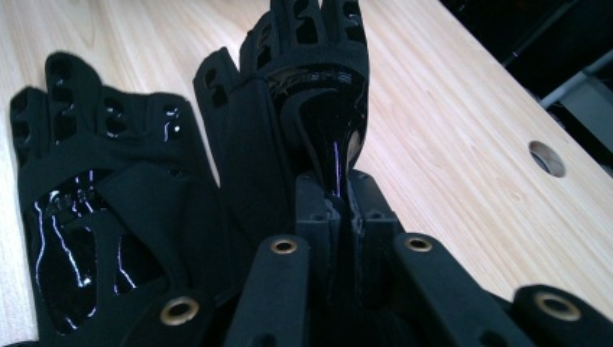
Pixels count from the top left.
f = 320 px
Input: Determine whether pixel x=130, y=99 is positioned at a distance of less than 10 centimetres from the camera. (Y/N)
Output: N.
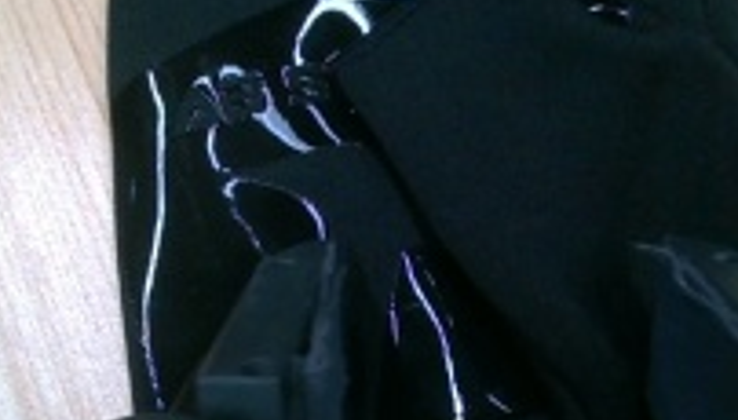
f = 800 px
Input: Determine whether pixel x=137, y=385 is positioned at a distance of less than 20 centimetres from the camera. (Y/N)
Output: Y.
